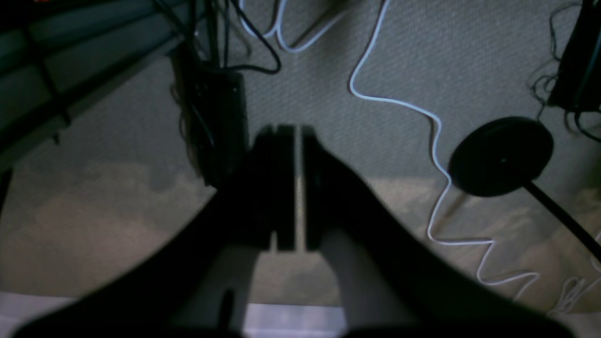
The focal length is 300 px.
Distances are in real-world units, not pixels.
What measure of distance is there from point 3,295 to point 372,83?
128.3cm

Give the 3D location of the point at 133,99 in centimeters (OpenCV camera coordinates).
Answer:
(-33.2, -13.9, 58.7)

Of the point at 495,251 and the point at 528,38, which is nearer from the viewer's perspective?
the point at 528,38

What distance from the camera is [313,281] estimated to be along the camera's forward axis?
920mm

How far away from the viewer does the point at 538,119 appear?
63.6 centimetres

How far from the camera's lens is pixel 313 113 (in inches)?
24.07

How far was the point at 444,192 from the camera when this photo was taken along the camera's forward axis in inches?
29.25

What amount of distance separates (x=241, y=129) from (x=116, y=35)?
35.9cm

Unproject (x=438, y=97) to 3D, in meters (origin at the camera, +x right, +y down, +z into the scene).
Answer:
(0.278, -0.145, 0.605)

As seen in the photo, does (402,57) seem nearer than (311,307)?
Yes

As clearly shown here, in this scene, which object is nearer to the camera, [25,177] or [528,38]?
[528,38]

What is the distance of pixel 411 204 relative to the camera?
30.09 inches

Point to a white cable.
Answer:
(383,97)

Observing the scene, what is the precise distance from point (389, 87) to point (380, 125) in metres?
0.081

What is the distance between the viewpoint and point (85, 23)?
0.647 ft

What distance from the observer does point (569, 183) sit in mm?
735

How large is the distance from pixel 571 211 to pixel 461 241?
0.281 meters

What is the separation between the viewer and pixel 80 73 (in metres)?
0.191
